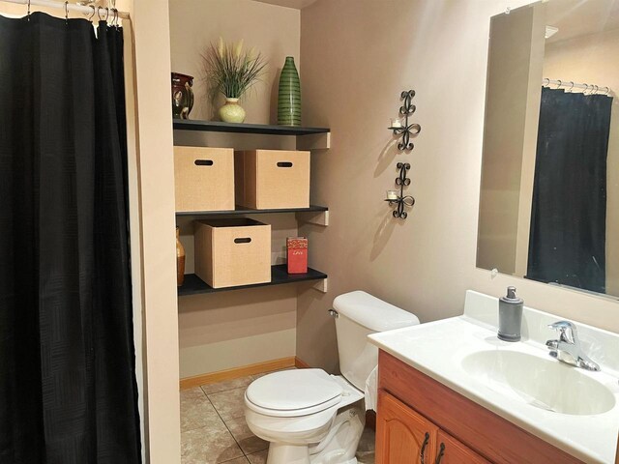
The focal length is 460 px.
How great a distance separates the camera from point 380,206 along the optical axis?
2.41 metres

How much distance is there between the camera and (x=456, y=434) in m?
1.35

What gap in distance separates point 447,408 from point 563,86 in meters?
1.14

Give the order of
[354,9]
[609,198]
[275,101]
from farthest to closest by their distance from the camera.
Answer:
[275,101] → [354,9] → [609,198]

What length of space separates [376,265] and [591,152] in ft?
3.94

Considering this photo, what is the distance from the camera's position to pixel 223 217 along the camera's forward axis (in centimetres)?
297

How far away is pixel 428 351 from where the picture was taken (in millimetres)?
1517

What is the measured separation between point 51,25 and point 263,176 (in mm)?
1337

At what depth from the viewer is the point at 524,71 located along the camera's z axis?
1.68 metres

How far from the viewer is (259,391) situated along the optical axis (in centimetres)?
205

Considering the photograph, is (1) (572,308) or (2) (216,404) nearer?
(1) (572,308)

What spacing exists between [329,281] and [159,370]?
1347 millimetres

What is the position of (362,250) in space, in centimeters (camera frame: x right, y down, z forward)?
(30, 11, 258)

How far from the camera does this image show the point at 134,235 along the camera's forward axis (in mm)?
1812

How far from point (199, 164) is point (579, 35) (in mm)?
1829

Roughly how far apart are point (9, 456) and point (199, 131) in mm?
1898

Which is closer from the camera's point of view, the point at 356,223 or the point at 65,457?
the point at 65,457

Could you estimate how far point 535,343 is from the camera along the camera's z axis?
1.60 metres

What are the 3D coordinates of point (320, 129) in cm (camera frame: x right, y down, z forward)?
(7, -63, 281)

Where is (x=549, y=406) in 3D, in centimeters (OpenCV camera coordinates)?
(77, 56, 145)

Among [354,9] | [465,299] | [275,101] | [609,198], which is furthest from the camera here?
[275,101]

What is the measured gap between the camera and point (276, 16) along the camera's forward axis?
300 centimetres
